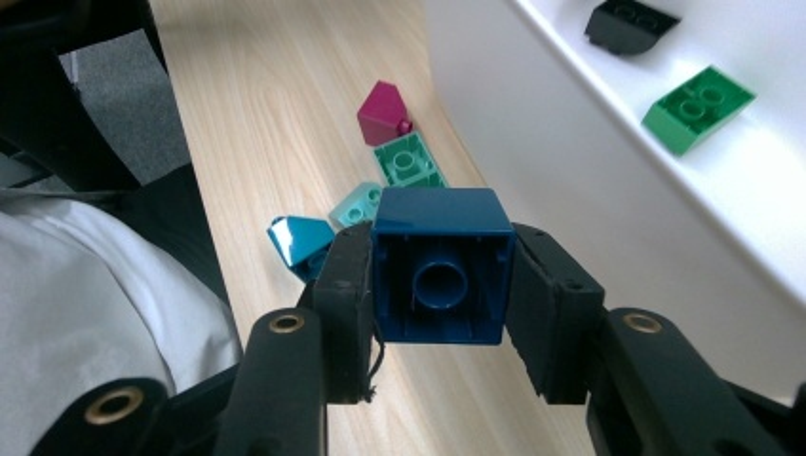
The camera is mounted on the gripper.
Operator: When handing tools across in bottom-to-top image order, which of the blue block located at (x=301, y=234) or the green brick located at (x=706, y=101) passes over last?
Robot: The green brick
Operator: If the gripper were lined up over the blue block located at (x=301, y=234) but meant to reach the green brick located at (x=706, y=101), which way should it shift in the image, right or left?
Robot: Right
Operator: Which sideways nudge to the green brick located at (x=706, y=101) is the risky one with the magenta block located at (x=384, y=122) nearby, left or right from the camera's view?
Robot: Left
